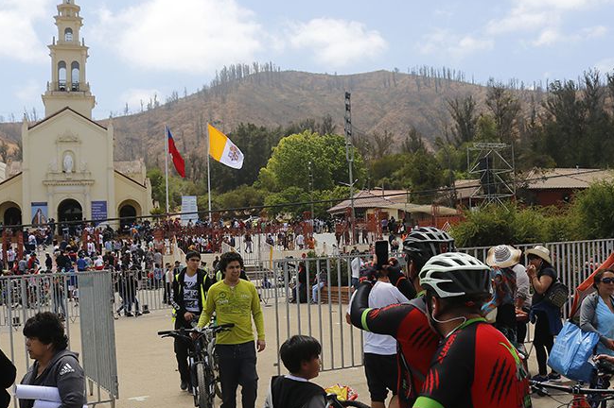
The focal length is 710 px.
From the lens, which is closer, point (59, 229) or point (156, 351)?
point (156, 351)

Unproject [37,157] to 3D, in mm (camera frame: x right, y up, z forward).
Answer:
(-22738, 3917, 61002)

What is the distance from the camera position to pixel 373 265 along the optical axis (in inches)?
186

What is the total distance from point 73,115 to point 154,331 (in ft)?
161

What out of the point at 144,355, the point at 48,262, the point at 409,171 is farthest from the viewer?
the point at 409,171

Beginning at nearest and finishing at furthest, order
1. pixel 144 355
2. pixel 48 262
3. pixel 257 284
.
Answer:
pixel 144 355 < pixel 257 284 < pixel 48 262

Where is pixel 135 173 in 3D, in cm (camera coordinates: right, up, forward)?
(-1747, 311, 7340)

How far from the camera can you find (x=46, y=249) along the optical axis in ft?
133

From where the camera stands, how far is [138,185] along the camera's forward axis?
63388mm

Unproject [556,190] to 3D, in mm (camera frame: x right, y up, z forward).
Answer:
(19347, 1061, 54500)

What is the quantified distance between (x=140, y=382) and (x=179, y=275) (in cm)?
200

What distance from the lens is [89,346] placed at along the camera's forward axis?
901cm

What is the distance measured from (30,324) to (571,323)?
4.54 meters

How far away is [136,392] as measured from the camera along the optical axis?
32.3 ft

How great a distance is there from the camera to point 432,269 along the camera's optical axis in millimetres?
2657

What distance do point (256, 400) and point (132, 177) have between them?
6594cm

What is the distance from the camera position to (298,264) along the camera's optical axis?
9.44 meters

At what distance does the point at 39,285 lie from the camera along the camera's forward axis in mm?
9707

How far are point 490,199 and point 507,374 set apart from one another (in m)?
39.4

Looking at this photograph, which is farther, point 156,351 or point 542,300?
point 156,351

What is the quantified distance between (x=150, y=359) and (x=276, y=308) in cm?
447

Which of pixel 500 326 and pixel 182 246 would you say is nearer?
pixel 500 326

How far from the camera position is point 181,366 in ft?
31.6
